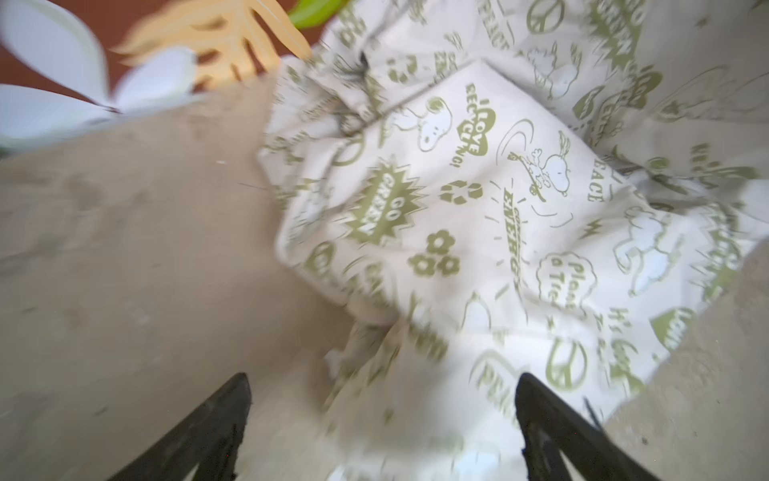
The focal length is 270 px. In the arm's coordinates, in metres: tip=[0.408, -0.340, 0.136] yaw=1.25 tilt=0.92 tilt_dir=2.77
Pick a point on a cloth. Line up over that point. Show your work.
Cloth: at (514, 157)
Going straight down, the gripper lands at: (371, 382)
Error right in the picture ~ 0.103 m
Error up in the picture ~ 0.145 m
Picture right, in the arm's axes = (cos(yaw), sin(yaw)) = (cos(1.25), sin(1.25)) = (0.315, 0.949)
Picture up, in the arm's axes = (-sin(yaw), cos(yaw)) = (-0.949, 0.315)
Move = error right * picture right + error up * picture up = 0.103 * (0.315, 0.949) + 0.145 * (-0.949, 0.315) = (-0.105, 0.143) m
Goal = tip + move = (0.408, -0.340) + (-0.105, 0.143) = (0.303, -0.197) m
Length of the move = sqrt((-0.105)**2 + 0.143**2) = 0.177 m
Lined up before moving (within 0.02 m)? 0.177 >= 0.02, so no
